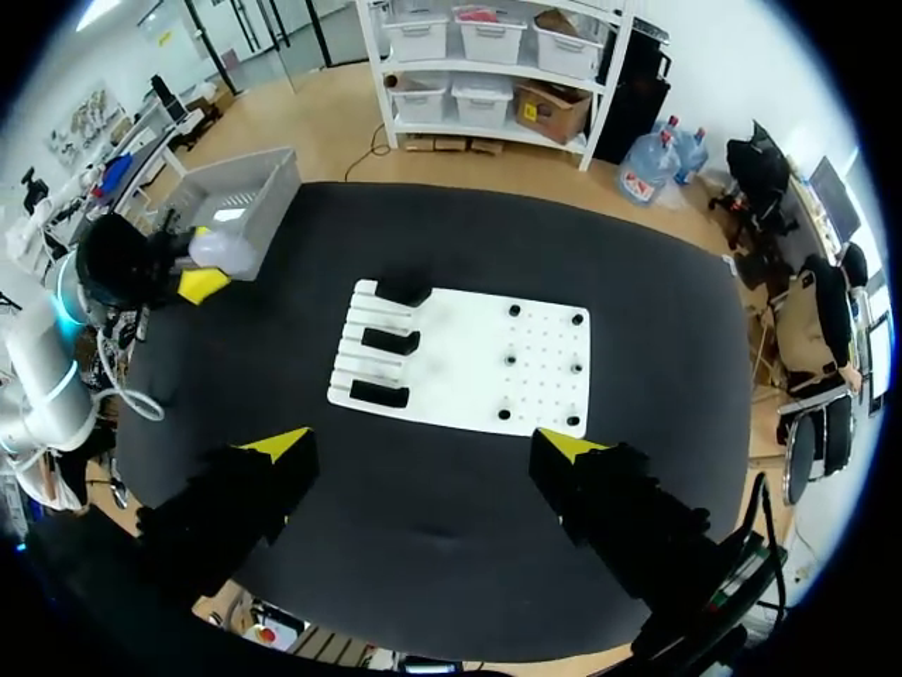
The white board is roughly six inches across.
